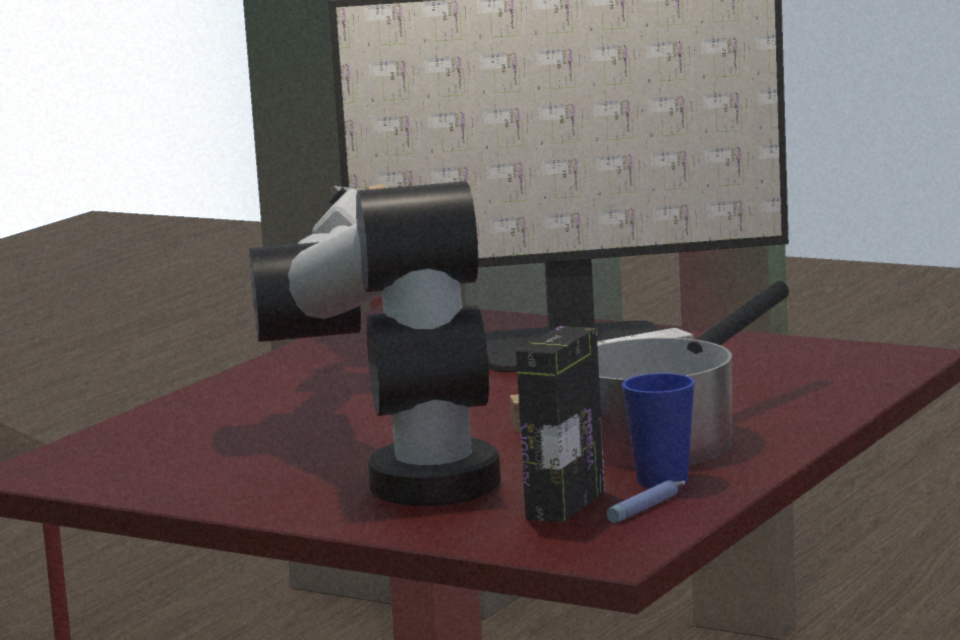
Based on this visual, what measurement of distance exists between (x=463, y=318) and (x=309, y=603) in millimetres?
2323

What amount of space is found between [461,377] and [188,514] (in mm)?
307

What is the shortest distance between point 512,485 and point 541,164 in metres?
0.58

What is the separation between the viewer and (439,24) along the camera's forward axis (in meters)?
2.87

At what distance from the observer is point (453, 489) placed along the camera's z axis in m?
2.42

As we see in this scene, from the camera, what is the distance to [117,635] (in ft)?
14.94

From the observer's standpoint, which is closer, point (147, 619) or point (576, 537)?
point (576, 537)

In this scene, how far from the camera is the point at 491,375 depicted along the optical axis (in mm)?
2889

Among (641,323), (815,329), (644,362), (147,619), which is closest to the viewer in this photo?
(644,362)

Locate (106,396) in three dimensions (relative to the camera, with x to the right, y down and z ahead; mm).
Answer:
(-951, 195, 6224)

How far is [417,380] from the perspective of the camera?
7.880 ft

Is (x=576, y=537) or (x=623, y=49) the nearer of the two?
(x=576, y=537)

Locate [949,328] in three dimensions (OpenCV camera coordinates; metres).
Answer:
(1.228, 0.022, 6.394)

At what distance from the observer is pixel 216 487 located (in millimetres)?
2522

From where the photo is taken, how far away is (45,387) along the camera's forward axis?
20.824 ft

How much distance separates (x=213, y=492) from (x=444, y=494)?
255 millimetres

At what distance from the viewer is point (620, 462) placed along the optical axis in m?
2.50
